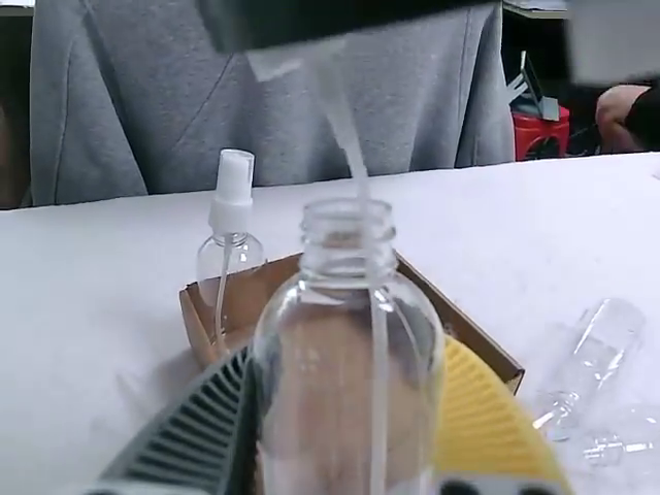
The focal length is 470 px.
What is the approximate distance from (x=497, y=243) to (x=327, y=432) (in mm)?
349

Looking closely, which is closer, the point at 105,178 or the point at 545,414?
the point at 545,414

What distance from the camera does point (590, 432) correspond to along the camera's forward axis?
28.0 cm

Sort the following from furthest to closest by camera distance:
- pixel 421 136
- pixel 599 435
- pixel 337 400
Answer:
1. pixel 421 136
2. pixel 599 435
3. pixel 337 400

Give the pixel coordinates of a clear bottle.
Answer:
(330, 351)

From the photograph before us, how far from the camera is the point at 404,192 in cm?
44.6

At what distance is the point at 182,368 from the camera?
0.958ft

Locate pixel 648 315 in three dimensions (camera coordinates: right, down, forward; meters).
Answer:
(0.249, 0.054, 0.356)

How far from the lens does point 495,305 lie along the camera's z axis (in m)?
0.346

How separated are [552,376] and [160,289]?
273 mm

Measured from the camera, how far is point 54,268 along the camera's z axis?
339mm

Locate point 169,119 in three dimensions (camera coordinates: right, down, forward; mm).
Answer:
(-152, -126, 474)

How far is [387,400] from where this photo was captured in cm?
8.7

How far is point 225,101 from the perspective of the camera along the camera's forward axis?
47.0 cm

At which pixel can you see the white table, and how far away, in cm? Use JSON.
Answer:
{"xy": [104, 308], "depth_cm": 31.6}

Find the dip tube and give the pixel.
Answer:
(355, 156)

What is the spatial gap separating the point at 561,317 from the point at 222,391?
0.322m

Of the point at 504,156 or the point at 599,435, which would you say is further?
the point at 504,156

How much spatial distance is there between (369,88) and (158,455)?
0.455m

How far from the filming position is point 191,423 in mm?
84
